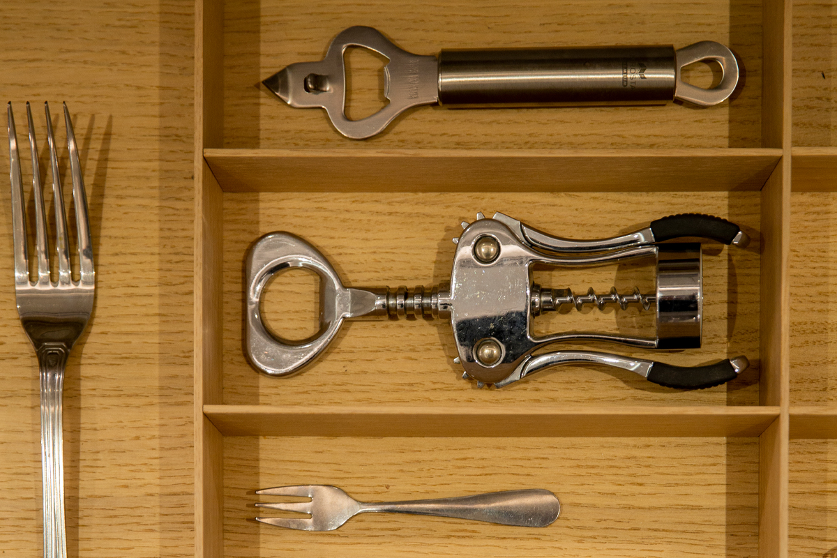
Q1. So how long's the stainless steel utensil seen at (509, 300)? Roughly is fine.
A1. 18 cm

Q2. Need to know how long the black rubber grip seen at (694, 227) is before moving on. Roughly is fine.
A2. 3 cm

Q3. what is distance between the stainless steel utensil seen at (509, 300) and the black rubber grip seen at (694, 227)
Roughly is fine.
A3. 8 cm

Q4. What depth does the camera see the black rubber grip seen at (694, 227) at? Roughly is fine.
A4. 45 cm

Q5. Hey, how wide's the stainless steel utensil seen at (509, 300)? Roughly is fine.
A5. 6 cm

